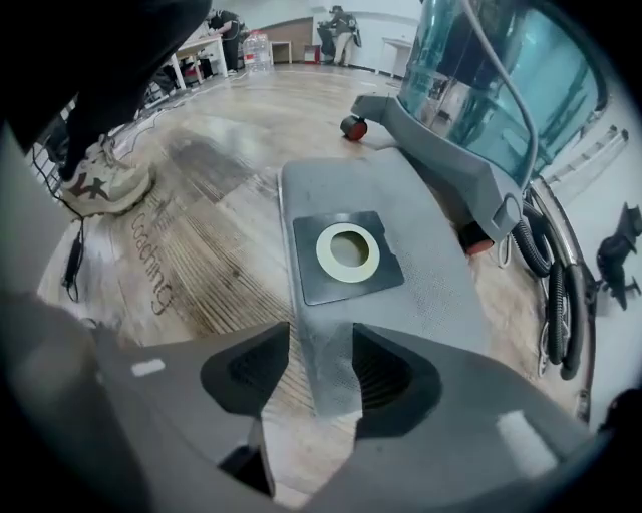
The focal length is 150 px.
[request] Is it more than 10 cm from the camera to the dark card at (x=386, y=281)? Reply YES or NO.
[reply] YES
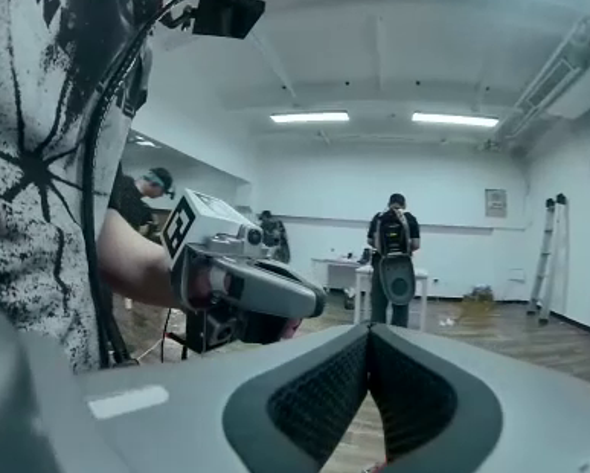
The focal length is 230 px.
[request] Is it more than 170 cm from the camera to the point at (x=278, y=90)? Reply YES or NO.
[reply] YES
